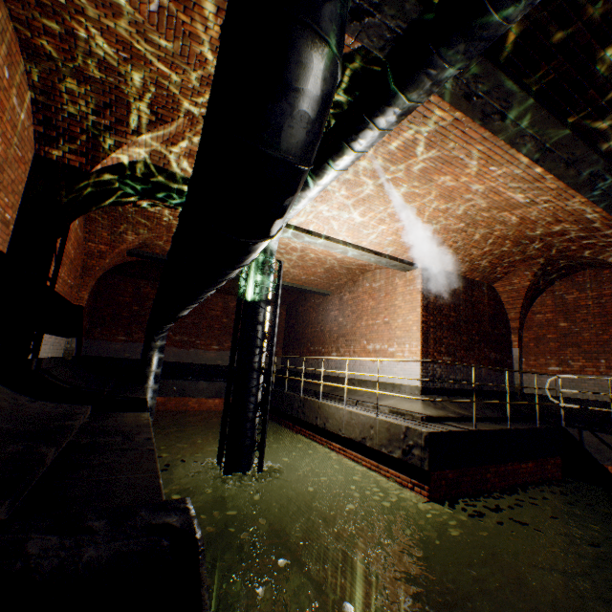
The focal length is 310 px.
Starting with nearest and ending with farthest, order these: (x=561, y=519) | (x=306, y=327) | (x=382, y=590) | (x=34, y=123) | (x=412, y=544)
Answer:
(x=34, y=123) < (x=412, y=544) < (x=382, y=590) < (x=561, y=519) < (x=306, y=327)

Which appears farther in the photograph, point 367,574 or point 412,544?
point 367,574

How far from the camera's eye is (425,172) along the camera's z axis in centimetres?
575

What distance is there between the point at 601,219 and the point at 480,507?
645 centimetres

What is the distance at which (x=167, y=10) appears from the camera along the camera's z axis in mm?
3299

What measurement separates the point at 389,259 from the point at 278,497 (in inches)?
347

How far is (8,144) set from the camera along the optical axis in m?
4.10

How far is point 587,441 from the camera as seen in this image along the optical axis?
24.6 feet

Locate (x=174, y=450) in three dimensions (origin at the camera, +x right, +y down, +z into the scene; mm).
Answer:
(-5378, 5925, 12516)

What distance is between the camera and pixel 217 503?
6441 millimetres

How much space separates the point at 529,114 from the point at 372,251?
514 cm

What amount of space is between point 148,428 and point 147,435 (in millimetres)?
381

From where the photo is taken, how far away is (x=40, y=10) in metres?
3.52

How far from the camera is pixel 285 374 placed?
16.6 meters

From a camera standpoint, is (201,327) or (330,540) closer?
(330,540)

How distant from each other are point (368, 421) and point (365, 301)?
5.42m

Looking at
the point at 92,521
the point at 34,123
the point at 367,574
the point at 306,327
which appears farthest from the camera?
the point at 306,327

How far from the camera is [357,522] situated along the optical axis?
705cm

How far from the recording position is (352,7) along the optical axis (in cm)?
283

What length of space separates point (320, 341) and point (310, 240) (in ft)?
22.6

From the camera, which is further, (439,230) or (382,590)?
(439,230)

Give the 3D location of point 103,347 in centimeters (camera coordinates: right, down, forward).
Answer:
(-906, 186, 1370)

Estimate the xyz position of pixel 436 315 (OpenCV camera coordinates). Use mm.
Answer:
(4102, 286, 9617)
